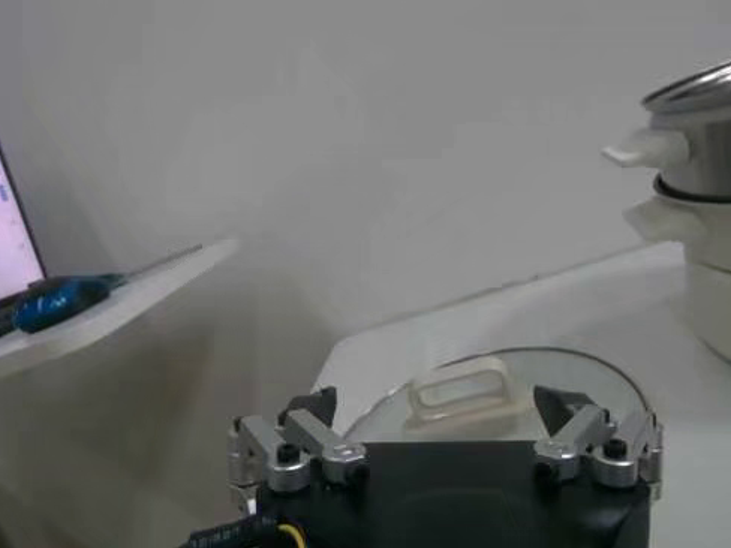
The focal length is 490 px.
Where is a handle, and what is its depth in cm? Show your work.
Pixel: (653, 148)
Edge pixels: (604, 148), (688, 148)
Size in the image = 688 - 604 = 84 px
Actual size ≈ 6.5 cm
Depth = focal length * actual size / size in the image = 490 * 6.5 / 84 = 37.9 cm
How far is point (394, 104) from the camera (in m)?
0.682
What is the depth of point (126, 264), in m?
0.800
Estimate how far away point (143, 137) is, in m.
0.736
